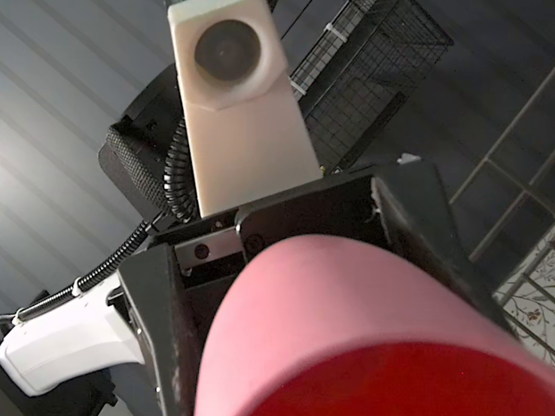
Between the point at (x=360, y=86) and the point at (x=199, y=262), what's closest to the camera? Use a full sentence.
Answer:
Between the point at (x=360, y=86) and the point at (x=199, y=262), the one more in the foreground is the point at (x=199, y=262).
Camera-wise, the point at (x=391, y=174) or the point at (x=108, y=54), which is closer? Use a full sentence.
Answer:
In the depth comparison of the point at (x=391, y=174) and the point at (x=108, y=54), the closer one is the point at (x=391, y=174).
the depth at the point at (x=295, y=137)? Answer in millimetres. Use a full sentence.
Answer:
The distance between the lens and the point at (x=295, y=137) is 194 mm.
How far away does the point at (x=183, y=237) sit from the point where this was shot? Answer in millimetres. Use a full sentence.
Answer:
The distance between the lens and the point at (x=183, y=237) is 201 mm.
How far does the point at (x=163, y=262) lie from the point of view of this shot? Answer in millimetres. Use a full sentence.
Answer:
In camera coordinates, the point at (x=163, y=262) has a depth of 181 mm.
